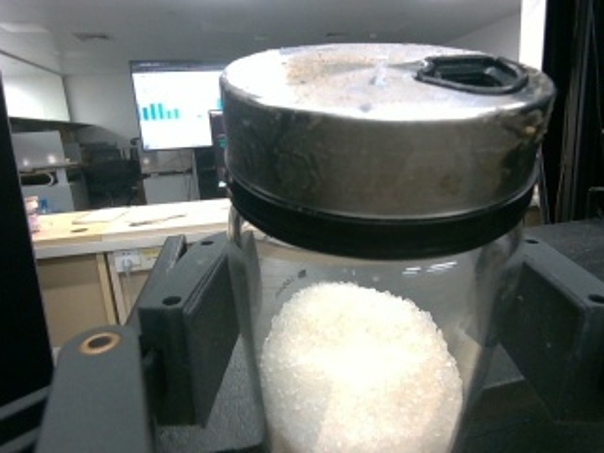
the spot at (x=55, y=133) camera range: 377.1 centimeters
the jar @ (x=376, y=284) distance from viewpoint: 6.5 centimeters
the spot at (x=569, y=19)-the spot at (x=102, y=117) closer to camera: The spot at (x=569, y=19)
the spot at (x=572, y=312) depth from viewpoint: 6.9 centimeters
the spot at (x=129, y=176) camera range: 429.7 centimeters
